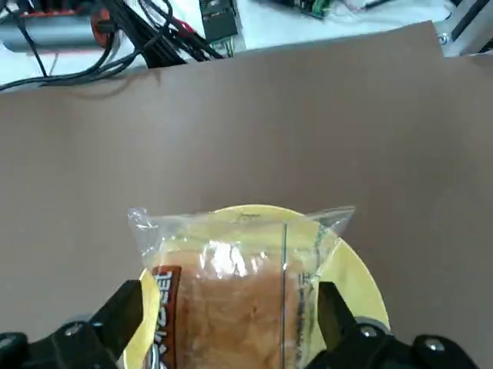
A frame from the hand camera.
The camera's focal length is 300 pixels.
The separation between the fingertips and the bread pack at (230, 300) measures 0.009 m.
